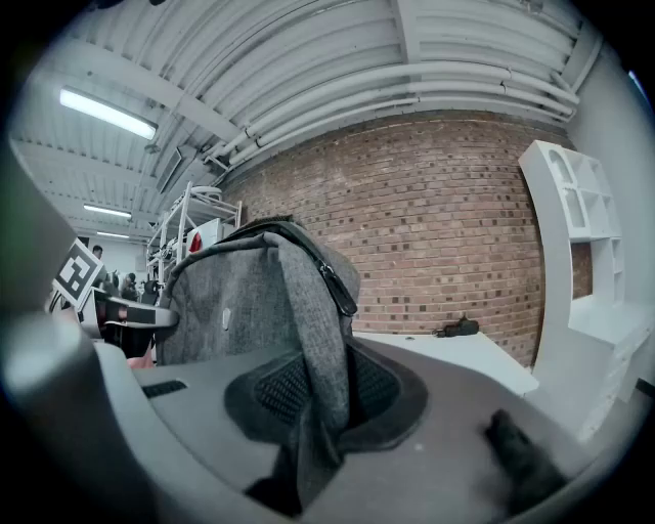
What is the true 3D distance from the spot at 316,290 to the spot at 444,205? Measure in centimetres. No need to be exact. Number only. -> 119
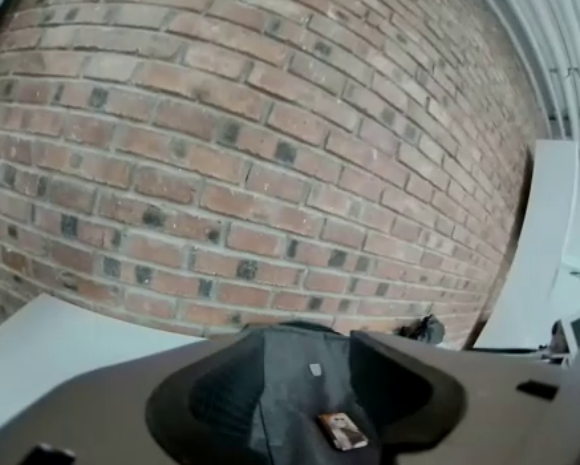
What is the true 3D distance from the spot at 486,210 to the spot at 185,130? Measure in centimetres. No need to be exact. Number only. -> 105
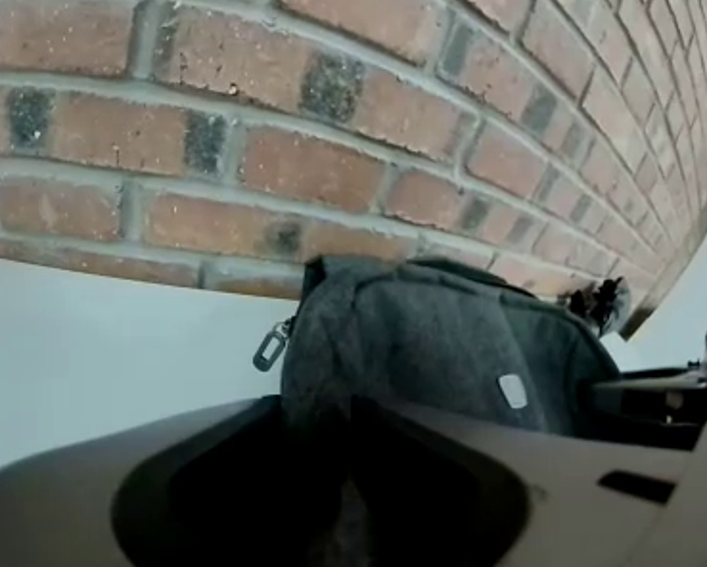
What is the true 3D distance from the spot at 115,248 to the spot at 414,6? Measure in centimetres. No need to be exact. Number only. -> 27
